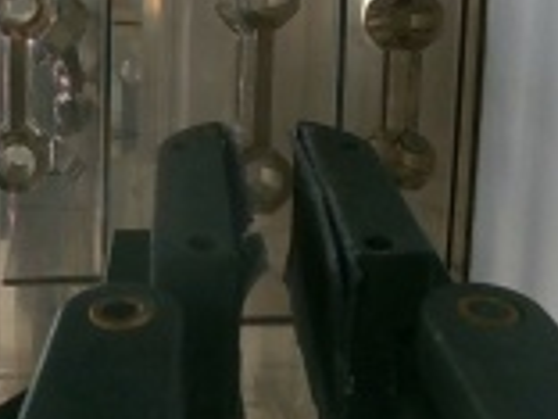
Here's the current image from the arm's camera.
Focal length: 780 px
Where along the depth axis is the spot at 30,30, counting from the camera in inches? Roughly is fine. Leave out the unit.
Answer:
4
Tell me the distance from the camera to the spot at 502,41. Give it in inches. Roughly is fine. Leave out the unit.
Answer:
6
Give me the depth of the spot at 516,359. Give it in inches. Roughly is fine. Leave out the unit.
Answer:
3
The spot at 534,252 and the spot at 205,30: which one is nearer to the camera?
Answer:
spot at 205,30
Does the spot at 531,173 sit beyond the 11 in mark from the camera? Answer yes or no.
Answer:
no
